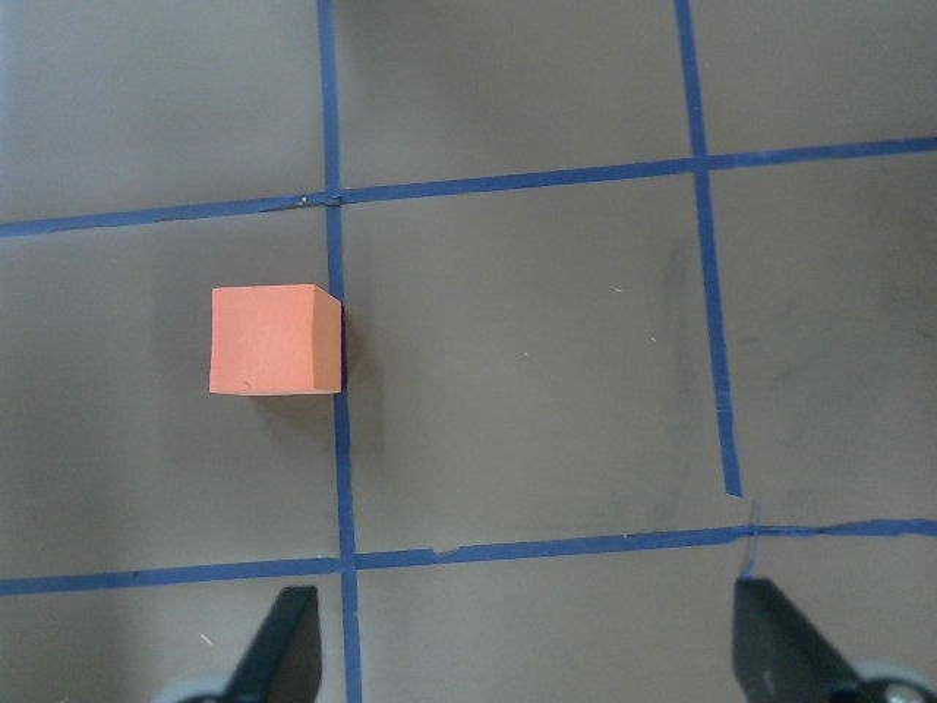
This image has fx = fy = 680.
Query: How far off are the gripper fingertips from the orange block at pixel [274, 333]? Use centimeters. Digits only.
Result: 26.6
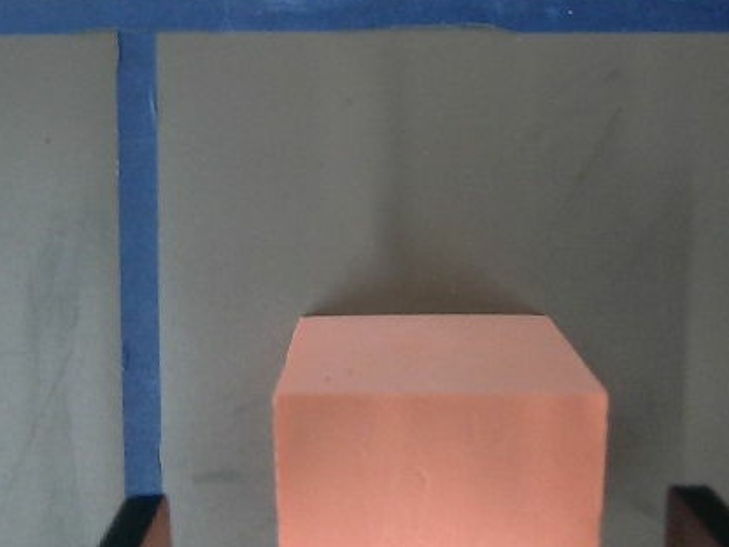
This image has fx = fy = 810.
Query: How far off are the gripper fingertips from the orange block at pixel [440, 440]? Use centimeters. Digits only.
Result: 2.0
